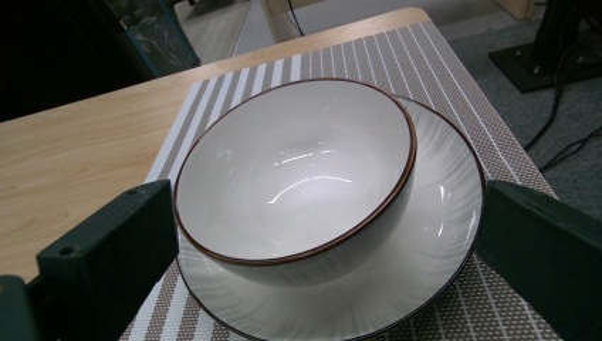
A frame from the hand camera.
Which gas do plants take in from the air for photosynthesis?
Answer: Carbon dioxide
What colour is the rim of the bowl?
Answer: The bowl's rim is brown.
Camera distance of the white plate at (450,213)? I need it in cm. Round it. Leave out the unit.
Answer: 16
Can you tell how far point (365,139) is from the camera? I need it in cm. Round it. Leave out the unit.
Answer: 18
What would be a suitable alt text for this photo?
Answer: Bowl resting on a plate between gripper fingers
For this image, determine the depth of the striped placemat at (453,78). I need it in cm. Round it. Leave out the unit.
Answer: 26
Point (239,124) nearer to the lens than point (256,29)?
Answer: yes
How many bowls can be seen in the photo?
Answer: There is one bowl.
